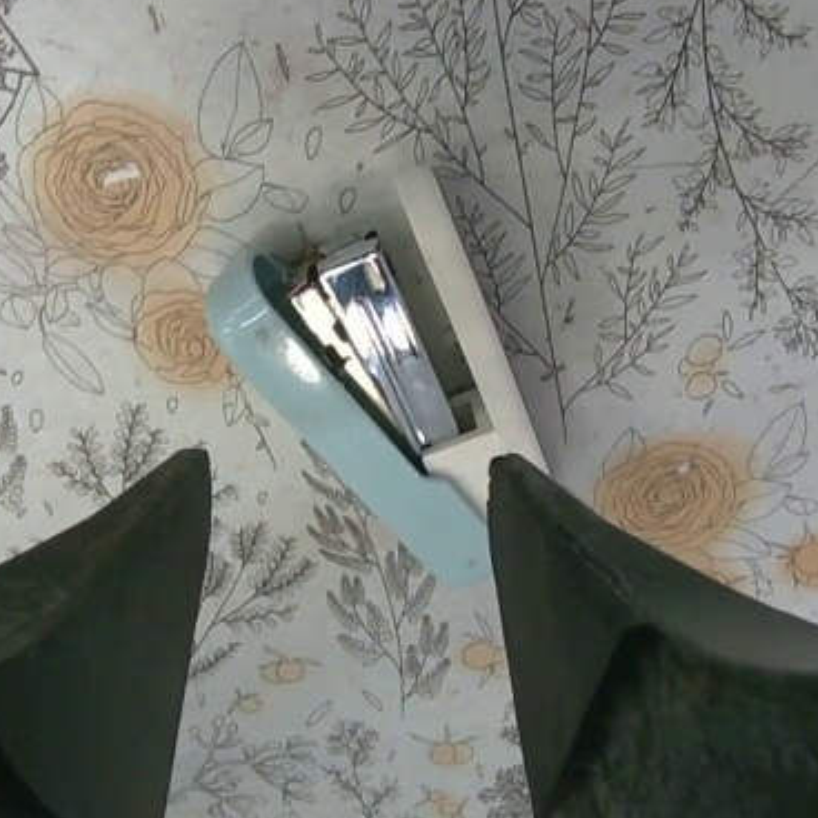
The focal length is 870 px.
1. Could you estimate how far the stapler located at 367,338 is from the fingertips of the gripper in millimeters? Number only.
54
